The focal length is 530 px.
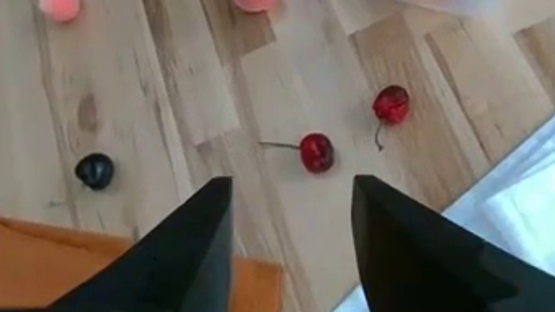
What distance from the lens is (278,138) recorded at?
348 millimetres

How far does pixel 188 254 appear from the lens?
7.2cm

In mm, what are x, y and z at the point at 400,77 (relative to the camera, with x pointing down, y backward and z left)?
(-50, -337, -77)

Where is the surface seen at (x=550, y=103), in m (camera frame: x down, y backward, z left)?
(-0.031, -0.311, -0.157)

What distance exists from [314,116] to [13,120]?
0.240 metres

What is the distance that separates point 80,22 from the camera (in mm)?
414

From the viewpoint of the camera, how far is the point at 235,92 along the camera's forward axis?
36.4cm

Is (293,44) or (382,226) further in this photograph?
(293,44)

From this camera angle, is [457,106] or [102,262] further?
[102,262]

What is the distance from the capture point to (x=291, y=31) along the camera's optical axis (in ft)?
1.192

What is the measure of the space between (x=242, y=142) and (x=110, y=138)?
10.2 cm

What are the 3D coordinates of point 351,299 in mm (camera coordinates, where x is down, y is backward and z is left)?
(81, -312, -41)

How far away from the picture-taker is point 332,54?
1.154 feet

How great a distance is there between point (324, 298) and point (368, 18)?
0.589ft

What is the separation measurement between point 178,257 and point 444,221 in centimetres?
4.2

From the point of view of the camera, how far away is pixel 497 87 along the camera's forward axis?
1.053 ft

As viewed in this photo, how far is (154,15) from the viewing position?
39.6cm

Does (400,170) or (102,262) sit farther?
(102,262)

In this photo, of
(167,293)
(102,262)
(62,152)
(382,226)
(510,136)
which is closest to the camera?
(167,293)

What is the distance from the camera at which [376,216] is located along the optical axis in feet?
0.295

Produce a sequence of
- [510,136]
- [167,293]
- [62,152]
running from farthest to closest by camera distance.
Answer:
[62,152] > [510,136] > [167,293]

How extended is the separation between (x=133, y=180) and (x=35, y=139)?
9.5cm
